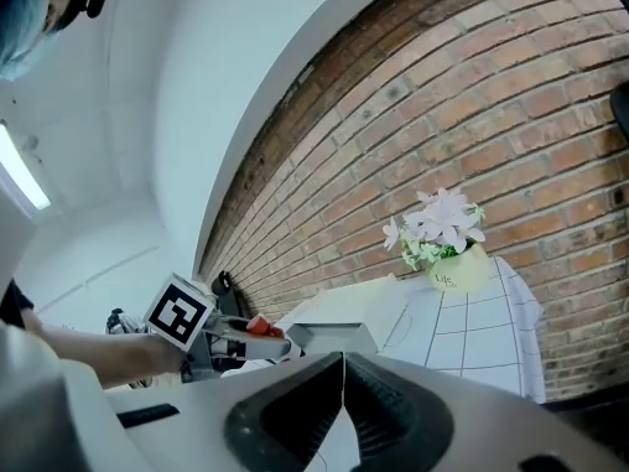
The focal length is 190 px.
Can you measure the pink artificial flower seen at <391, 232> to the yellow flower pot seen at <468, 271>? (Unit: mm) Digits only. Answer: 164
